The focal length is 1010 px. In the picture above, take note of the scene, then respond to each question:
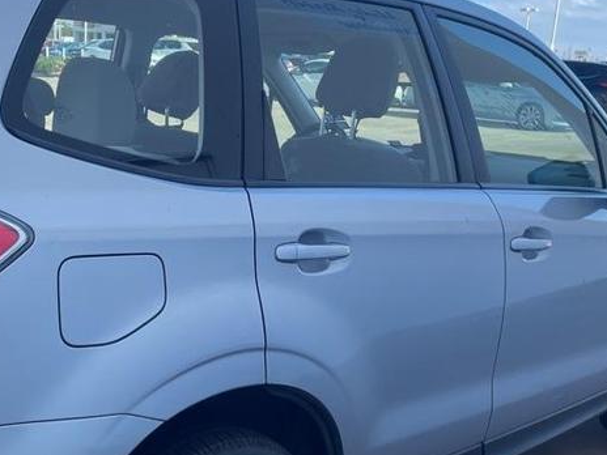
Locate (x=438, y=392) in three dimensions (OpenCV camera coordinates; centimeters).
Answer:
(40, 49, 296)

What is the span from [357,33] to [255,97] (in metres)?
0.64

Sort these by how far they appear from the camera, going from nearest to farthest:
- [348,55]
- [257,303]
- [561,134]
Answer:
[257,303], [348,55], [561,134]

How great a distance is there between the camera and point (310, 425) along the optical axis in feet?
8.46

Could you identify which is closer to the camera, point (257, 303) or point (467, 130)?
point (257, 303)

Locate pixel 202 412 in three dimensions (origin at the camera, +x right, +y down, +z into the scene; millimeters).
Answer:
(-230, 419, 2249)

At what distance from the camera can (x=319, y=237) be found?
8.11 ft

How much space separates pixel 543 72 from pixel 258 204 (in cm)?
177

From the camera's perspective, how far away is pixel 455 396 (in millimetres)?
3040

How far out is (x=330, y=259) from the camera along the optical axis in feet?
8.15

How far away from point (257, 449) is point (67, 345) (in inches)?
24.3

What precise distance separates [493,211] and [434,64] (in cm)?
48

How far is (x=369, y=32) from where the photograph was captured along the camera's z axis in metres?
3.04

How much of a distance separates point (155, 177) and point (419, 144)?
3.85ft

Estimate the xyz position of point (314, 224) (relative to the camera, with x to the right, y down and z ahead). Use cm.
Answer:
(3, -1, 247)

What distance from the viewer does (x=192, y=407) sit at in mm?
2175

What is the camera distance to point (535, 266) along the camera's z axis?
10.7 ft

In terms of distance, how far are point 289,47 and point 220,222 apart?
80cm

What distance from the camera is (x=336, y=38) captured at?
301 cm

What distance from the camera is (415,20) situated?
3135 mm

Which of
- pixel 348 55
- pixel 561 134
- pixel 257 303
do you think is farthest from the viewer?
pixel 561 134

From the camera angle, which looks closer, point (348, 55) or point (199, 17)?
point (199, 17)

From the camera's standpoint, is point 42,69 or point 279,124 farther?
point 279,124
